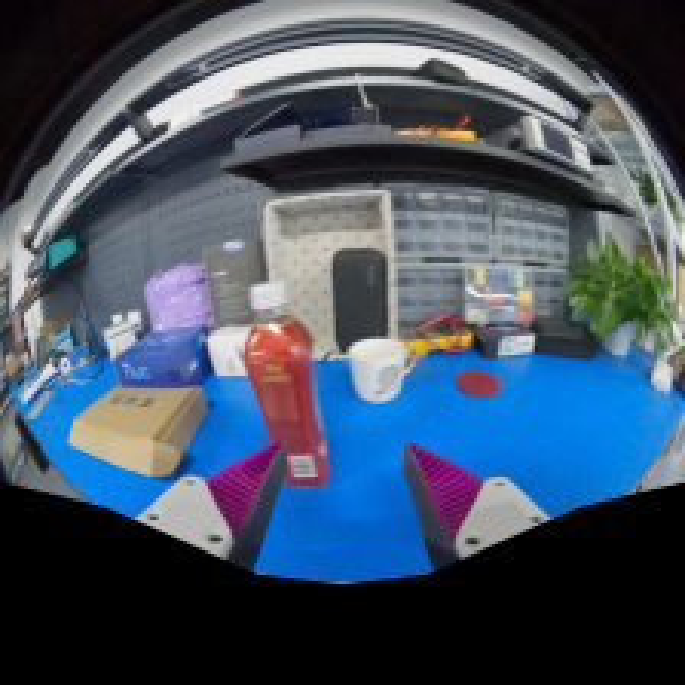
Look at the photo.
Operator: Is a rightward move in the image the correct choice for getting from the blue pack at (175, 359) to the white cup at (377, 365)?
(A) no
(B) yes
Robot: (B) yes
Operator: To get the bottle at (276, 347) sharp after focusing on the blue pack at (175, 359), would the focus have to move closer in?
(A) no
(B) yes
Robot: (B) yes
